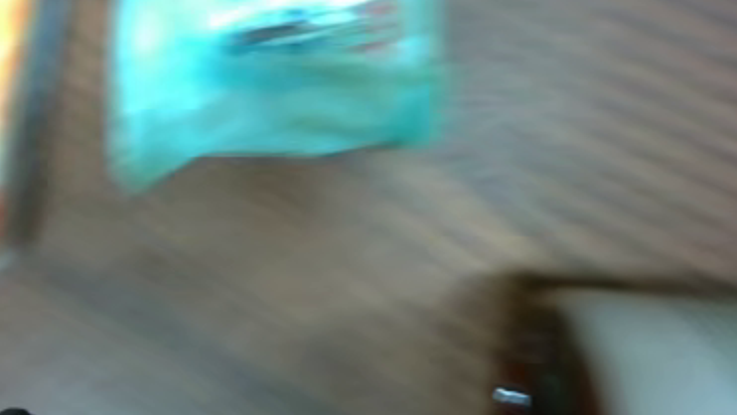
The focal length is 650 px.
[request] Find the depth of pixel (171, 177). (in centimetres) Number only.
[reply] 16.1
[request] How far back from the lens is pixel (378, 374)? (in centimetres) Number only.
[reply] 17.0
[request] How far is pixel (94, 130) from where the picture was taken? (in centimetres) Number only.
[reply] 15.8
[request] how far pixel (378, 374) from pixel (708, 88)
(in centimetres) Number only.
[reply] 11.1
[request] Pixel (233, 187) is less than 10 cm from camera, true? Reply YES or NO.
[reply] NO
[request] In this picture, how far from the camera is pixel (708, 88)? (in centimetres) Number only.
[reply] 17.3
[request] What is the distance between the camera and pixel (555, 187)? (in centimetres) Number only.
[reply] 17.1
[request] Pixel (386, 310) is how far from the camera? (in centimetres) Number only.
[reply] 16.9
